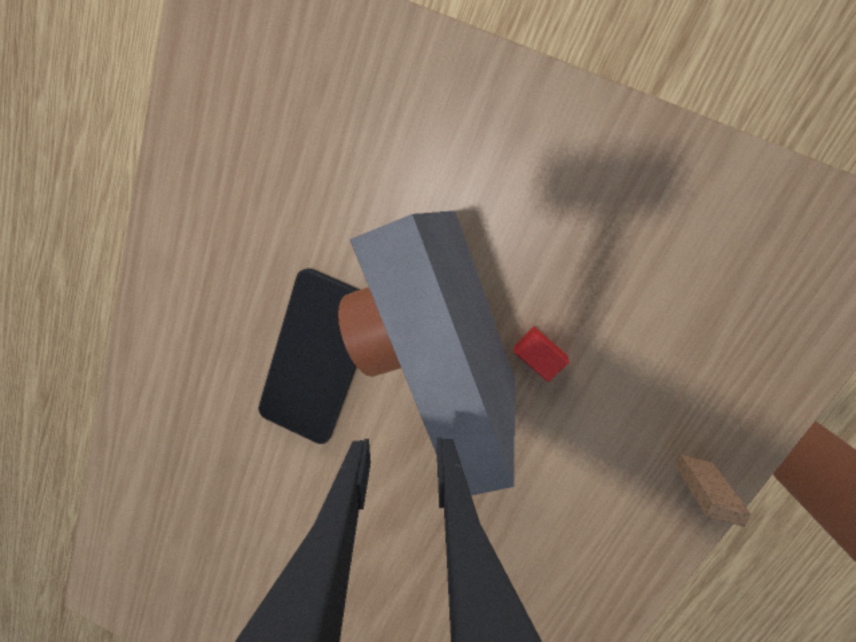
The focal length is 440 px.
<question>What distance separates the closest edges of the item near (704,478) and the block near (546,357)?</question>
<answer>11 cm</answer>
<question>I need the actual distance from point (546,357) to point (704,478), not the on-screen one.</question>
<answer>13 cm</answer>
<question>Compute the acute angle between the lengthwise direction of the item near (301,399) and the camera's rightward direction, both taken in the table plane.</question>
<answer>69 deg</answer>
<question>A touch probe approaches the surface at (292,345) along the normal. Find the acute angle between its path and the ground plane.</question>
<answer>90 deg</answer>
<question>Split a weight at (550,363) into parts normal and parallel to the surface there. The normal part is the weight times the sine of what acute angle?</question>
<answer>90 deg</answer>
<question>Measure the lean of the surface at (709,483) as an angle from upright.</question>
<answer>0 deg</answer>
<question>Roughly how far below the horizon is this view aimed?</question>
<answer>71 deg</answer>
